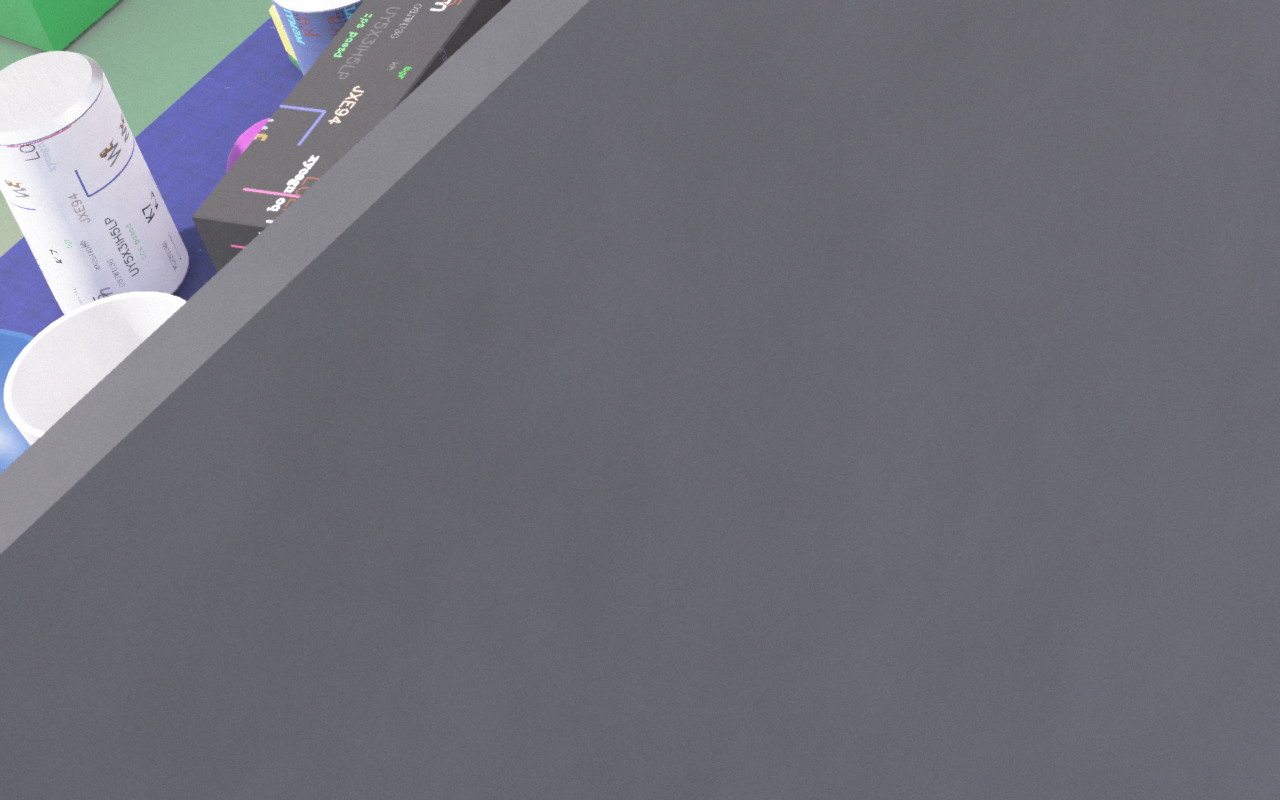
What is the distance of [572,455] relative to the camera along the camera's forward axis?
948 millimetres

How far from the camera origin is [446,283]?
894 mm

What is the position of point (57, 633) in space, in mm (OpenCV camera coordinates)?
(-130, 52, 831)

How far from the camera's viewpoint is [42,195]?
5.636 ft

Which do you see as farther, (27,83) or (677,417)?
(27,83)

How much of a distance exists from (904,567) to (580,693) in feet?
0.446

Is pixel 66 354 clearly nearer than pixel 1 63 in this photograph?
Yes

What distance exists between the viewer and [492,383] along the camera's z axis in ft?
3.008

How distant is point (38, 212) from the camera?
1726 millimetres

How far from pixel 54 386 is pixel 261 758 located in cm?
73.5

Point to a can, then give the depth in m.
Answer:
[82, 184], 1.717 m

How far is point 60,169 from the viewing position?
1709mm

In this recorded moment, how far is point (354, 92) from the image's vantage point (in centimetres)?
148.9

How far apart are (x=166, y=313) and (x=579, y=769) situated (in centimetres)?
65.2

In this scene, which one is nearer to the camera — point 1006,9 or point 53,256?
point 1006,9

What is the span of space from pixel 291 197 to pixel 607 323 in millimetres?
525

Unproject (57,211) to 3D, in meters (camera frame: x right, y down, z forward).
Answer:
(-0.269, -0.087, 1.724)

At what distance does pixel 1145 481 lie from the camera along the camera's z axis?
116.0cm
